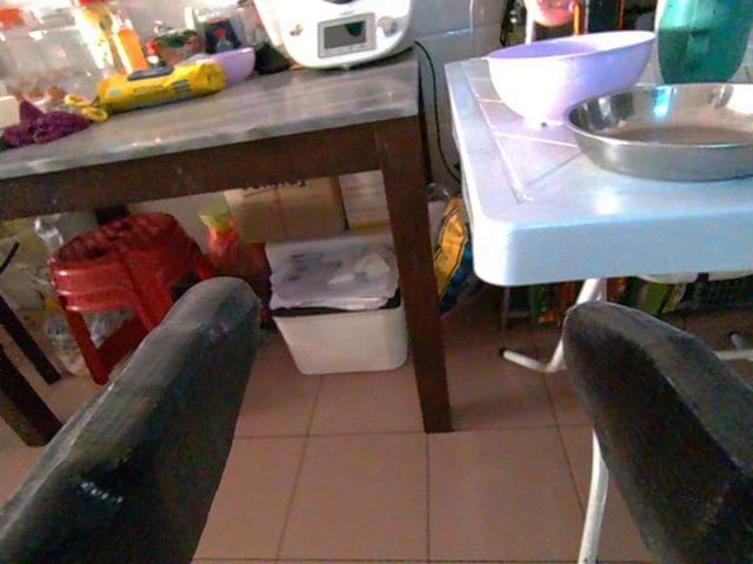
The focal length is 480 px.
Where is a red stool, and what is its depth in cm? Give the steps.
Position in the image: (124, 264)
Opposite edges: (70, 328), (175, 222)
Span in the image = √((175 - 70)² + (328 - 222)²) = 149 px
Actual span ≈ 33.2 cm
Distance = focal length · actual span / span in the image = 480 · 33.2 / 149 = 107.0 cm
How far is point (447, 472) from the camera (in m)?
0.958
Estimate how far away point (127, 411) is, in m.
0.060
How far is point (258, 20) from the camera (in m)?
1.171
